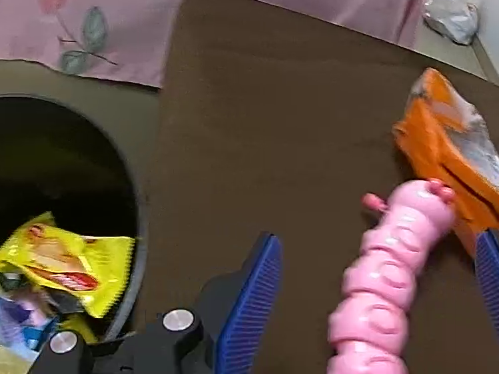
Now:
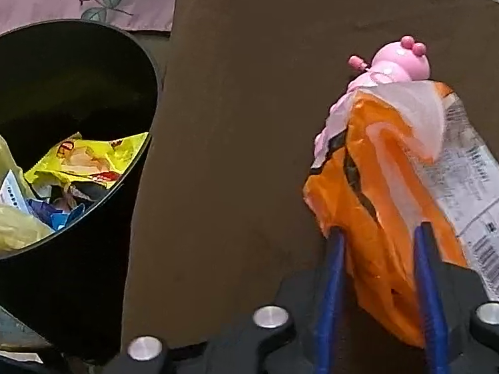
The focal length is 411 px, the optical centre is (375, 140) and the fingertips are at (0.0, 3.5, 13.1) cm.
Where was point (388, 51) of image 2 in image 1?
[409, 193]
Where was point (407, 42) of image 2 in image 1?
[434, 185]
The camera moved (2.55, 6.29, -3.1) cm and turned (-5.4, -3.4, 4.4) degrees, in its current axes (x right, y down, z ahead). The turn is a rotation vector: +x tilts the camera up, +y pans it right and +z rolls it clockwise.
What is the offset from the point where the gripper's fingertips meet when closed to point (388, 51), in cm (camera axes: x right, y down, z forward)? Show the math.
Same point in image 1: (409, 193)
Lens distortion: small
Without the rotation = (409, 193) rotated by (5.4, 3.4, -4.4) degrees = (436, 151)
Shift in y = 151 - 51 = 100 px
Pixels from centre = 151 - 140 = 11 px
Depth = (focal length × move down - pixels from centre × move ahead) / shift = (411 × 6.29 - 11 × (-3.1)) / 100 = (2585.19 - (-34.1)) / 100 = 2619.29 / 100 = 26.2 cm
Right of the camera = (x - centre x) × depth / focal length = (388 - 375) × 26.2 / 411 = 0.8 cm
Down from the camera = (y - centre y) × depth / focal length = (51 - 140) × 26.2 / 411 = -5.7 cm
From the fingertips = (right, down, depth) - fingertips = (0.8, -5.7, 26.2) - (0.0, 3.5, 13.1) = (0.8, -9.2, 13.1) cm
Is that point where the fingertips would close? no
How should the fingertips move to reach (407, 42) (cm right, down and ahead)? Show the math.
Same point in image 1: (434, 185)
Lens distortion: small
Without the rotation = (434, 185) rotated by (5.4, 3.4, -4.4) degrees = (461, 141)
Shift in y = 141 - 42 = 99 px
Pixels from centre = 141 - 140 = 1 px
Depth = (focal length × move down - pixels from centre × move ahead) / shift = (411 × 6.29 - 1 × (-3.1)) / 99 = (2585.19 - (-3.1)) / 99 = 2588.29 / 99 = 26.1 cm
Right of the camera ≈ 2.1 cm
Down from the camera ≈ -6.4 cm
From the fingertips = (right, down, depth) - fingertips = (2.1, -6.4, 26.1) - (0.0, 3.5, 13.1) = (2.1, -9.9, 13.0) cm
Is that point where the fingertips would close? no
